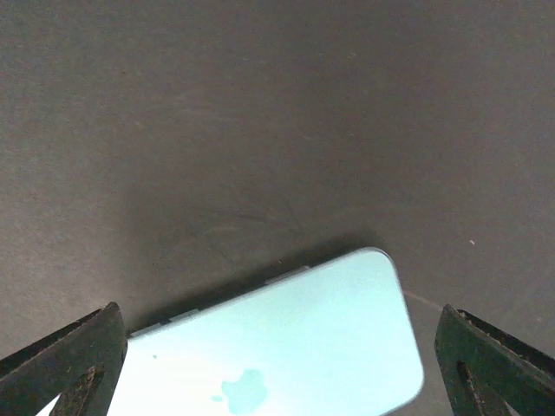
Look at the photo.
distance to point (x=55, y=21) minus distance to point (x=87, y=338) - 4.1 cm
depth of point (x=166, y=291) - 12.9 cm
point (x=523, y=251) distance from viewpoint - 16.5 cm
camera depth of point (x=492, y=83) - 15.9 cm
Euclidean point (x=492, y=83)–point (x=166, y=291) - 17.2 cm
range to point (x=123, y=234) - 12.5 cm
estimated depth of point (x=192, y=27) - 12.9 cm
